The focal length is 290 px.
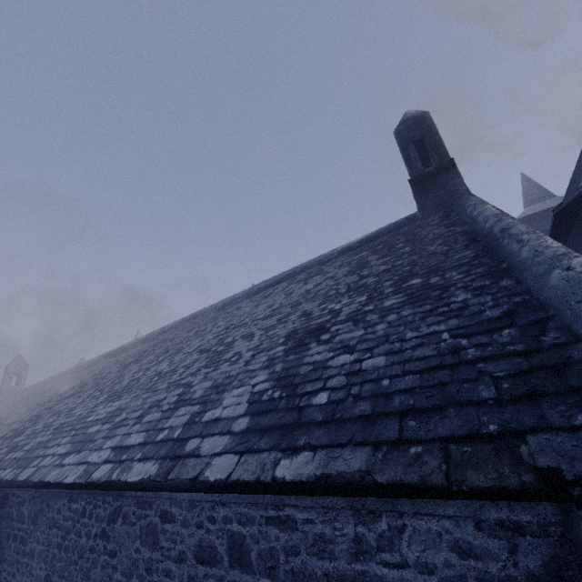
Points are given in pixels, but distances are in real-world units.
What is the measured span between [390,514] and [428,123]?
10800 mm

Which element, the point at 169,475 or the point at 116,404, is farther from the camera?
the point at 116,404

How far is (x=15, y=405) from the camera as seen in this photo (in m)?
20.8

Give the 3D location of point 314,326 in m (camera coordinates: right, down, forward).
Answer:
(0.47, 0.73, 5.89)

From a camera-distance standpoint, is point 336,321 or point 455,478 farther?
point 336,321

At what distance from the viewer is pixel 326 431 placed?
3275 mm

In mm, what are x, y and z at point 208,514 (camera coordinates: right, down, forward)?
(-1031, 2796, 3645)

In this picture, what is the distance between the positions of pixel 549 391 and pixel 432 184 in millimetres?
7892

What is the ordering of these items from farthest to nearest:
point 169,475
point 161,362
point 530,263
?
point 161,362, point 169,475, point 530,263

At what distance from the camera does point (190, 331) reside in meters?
12.0

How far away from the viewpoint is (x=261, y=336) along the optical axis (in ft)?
22.9

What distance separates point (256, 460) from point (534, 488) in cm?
259

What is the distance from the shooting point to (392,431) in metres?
2.83

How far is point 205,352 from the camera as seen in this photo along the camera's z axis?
26.6 feet

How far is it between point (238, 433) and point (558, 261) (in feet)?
14.9

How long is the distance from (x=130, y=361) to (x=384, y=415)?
13.1 m

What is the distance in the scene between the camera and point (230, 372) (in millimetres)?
6059

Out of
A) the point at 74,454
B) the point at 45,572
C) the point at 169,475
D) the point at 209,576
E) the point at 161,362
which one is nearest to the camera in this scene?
the point at 209,576

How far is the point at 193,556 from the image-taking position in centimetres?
362

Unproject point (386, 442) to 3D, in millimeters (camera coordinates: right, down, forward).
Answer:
(899, 1433, 2754)

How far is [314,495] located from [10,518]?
8.90m

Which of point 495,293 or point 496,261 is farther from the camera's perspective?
point 496,261

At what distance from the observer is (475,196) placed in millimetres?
7395
